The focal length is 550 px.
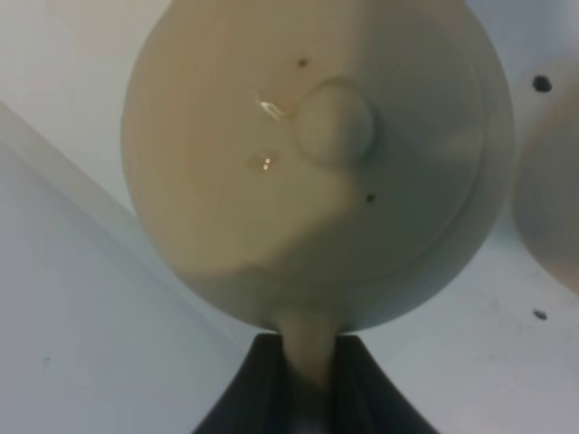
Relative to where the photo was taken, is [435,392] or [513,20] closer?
[513,20]

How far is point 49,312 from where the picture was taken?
37.9 centimetres

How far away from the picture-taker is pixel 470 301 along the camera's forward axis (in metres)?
0.292

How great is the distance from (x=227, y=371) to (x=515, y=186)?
0.264 metres

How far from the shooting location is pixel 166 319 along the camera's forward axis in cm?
40.1

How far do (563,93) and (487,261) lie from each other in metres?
0.098

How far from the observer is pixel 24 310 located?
377 millimetres

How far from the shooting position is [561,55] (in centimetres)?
18.5

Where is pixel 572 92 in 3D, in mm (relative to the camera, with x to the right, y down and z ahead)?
(97, -42, 190)

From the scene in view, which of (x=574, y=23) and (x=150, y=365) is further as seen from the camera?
(x=150, y=365)

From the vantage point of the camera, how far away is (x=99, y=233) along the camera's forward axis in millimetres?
388

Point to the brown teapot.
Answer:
(317, 163)

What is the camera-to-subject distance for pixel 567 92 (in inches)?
7.54

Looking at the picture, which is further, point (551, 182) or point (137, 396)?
point (137, 396)

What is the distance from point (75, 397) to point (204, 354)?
91mm

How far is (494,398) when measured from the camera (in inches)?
12.95

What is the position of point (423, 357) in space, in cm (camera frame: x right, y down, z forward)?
(8.3, 8.8, 33.9)

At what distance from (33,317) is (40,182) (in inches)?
3.68
